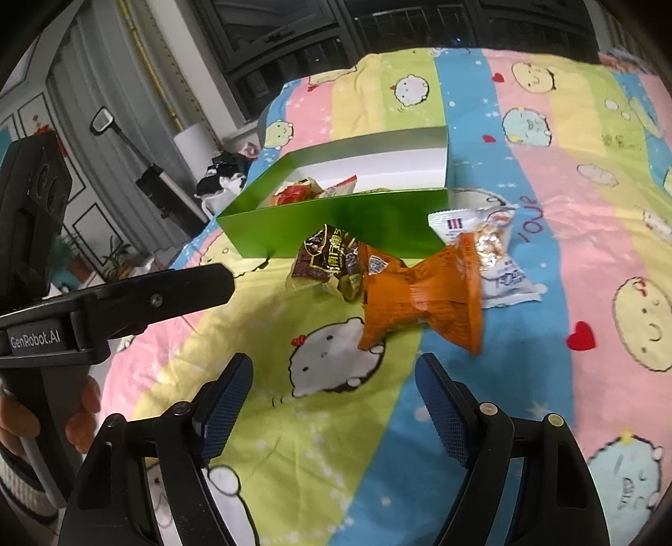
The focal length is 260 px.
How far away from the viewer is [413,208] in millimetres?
190

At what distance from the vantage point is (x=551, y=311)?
14.2 centimetres

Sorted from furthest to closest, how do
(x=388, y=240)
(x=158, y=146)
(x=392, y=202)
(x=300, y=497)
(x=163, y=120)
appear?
(x=158, y=146) > (x=163, y=120) > (x=388, y=240) > (x=392, y=202) > (x=300, y=497)

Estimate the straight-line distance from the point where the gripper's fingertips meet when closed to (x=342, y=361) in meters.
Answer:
0.06

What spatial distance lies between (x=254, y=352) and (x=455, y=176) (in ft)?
1.10

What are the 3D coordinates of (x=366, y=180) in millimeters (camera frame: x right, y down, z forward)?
(50, -166, 377)

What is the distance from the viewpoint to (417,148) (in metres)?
0.32

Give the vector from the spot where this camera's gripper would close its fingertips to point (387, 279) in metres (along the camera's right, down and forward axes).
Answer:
(0.032, -0.041, 0.025)

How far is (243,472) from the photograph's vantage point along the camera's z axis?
133 mm

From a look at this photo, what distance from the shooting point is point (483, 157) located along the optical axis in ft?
1.08

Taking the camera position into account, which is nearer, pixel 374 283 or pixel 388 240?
pixel 374 283

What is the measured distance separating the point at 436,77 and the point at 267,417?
613 mm

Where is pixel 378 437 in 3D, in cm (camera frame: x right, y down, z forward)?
(2.7, 8.9, 13.5)

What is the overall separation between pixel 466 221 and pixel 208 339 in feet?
0.88

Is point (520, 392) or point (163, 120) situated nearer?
point (520, 392)

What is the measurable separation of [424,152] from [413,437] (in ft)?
1.15

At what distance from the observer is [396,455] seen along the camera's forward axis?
0.12 metres

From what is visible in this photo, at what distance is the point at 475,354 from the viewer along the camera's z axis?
14.5 cm

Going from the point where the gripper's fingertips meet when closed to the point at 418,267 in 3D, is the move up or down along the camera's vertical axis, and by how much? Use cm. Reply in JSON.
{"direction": "up", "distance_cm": 4.9}

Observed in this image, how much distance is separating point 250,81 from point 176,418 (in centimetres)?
147.5

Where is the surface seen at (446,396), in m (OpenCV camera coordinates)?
(0.040, 0.039, 0.080)

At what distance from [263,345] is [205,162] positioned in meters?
1.06

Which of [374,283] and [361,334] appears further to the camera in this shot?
[361,334]

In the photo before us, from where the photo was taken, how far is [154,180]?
3.218 ft

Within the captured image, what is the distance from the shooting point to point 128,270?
1709 millimetres

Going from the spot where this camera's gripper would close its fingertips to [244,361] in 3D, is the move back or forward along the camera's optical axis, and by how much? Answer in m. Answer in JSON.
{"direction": "back", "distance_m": 0.024}

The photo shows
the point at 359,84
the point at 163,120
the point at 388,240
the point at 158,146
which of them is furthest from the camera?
the point at 158,146
